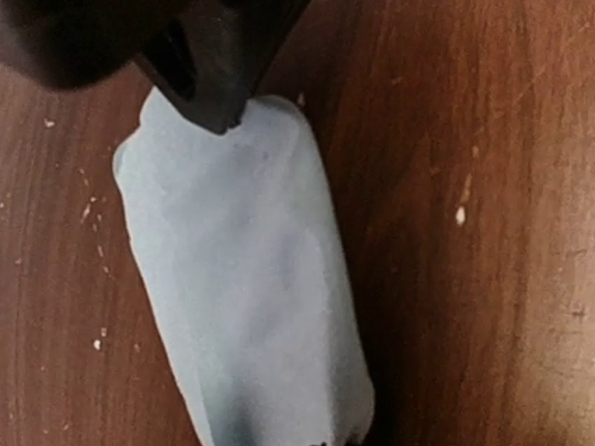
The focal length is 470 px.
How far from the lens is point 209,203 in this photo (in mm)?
131

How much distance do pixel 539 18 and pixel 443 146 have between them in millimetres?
43

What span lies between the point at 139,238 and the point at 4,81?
0.517 ft

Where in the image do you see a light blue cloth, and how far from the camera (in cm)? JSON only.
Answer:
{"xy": [249, 320], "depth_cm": 12.0}

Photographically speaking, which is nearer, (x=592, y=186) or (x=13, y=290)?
(x=592, y=186)

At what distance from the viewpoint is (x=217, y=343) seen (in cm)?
12.4

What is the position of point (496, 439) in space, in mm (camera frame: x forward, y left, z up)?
(93, -45, -50)

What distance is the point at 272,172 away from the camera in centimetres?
12.1

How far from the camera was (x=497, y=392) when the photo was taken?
0.095 meters

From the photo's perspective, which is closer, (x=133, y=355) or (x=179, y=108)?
(x=179, y=108)

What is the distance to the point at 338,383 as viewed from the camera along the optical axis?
105mm

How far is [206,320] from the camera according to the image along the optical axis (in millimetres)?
127

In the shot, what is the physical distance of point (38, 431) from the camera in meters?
0.166

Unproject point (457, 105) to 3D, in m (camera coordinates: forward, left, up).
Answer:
(0.109, -0.039, 0.029)

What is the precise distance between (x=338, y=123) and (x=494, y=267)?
0.055 metres

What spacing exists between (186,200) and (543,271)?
0.321 ft

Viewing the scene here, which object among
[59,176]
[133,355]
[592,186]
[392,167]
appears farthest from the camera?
[59,176]

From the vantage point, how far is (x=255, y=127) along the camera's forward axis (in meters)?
0.126
